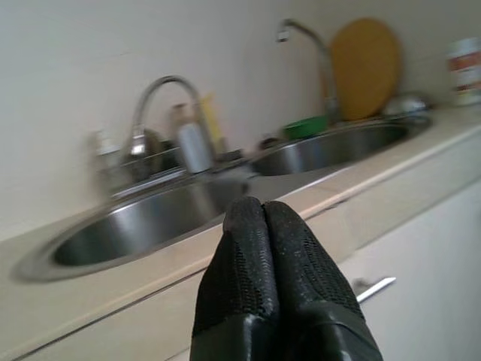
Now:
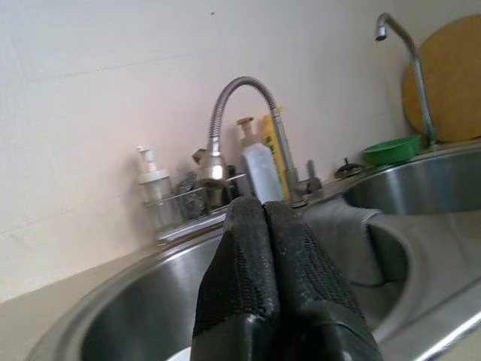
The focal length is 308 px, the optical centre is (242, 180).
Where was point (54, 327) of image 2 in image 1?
[36, 250]
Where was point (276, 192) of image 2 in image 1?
[203, 161]
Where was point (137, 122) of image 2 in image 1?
[92, 108]
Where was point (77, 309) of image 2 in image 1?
[50, 241]
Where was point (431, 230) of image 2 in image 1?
[270, 186]
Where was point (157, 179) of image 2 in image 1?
[108, 152]
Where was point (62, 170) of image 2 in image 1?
[34, 146]
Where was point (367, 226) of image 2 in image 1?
[246, 184]
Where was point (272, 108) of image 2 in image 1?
[195, 98]
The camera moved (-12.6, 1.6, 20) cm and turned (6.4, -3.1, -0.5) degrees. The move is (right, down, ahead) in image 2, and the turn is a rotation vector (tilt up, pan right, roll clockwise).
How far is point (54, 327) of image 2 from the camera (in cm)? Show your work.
Match in image 1: (36, 250)
Lens distortion: small
Corrected for the turn = (36, 250) rotated by (-6.4, 3.1, 0.5) degrees = (53, 282)
Parallax in y = 282 - 327 = -45 px
Pixels from centre = 282 - 180 = 102 px
Depth = (focal length * move down - pixels from centre * move ahead) / parallax = (308 * 1.6 - 102 * 20) / (-45) = (492.8 - 2040) / (-45) = -1547.2 / (-45) = 34.4 cm
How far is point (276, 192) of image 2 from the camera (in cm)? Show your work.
Match in image 1: (203, 161)
Lens distortion: small
Corrected for the turn = (203, 161) rotated by (-6.4, 3.1, 0.5) degrees = (220, 195)
Parallax in x = 220 - 276 = -56 px
Pixels from centre = 220 - 242 = -22 px
Depth = (focal length * move right - pixels from centre * move ahead) / parallax = (308 * (-12.6) - (-22) * 20) / (-56) = (-3880.8 - (-440)) / (-56) = -3440.8 / (-56) = 61.4 cm
